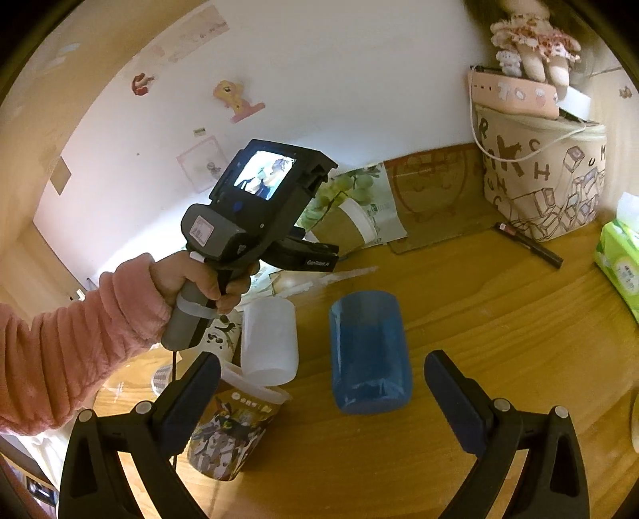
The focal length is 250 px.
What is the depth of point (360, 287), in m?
0.311
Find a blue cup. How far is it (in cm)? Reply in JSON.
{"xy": [369, 350], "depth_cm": 18.6}
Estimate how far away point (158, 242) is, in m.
0.382
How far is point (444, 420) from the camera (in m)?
0.169
